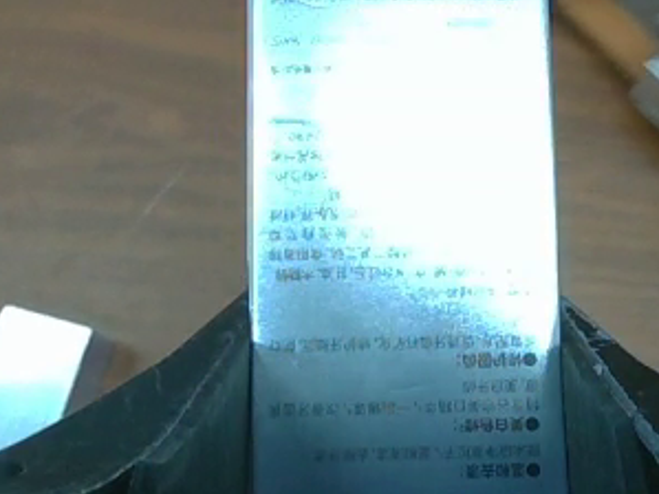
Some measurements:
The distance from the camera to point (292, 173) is 0.129 meters.
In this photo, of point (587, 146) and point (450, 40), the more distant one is point (587, 146).
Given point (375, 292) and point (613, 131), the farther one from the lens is point (613, 131).
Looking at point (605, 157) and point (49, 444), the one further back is point (605, 157).
